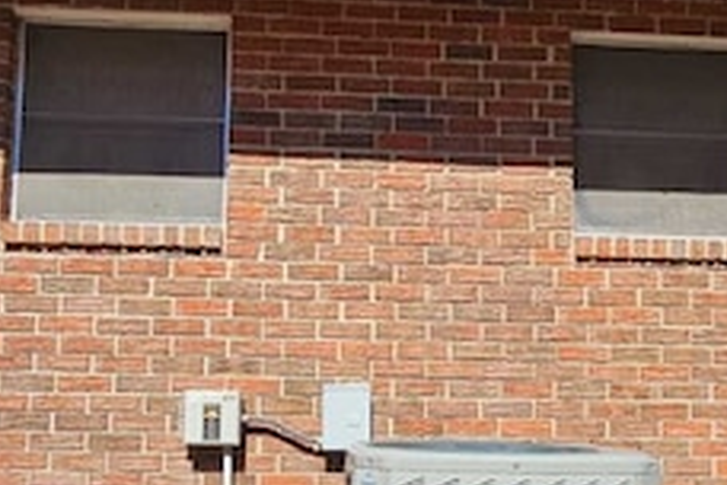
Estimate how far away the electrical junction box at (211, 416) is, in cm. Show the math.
Endpoints: (179, 418), (243, 418)
True size ≈ 27.3 cm
Size in the image = 243 - 179 = 64 px
Focal length ≈ 1090 px
Distance = focal length × true size / size in the image = 1090 × 27.3 / 64 = 465.0 cm
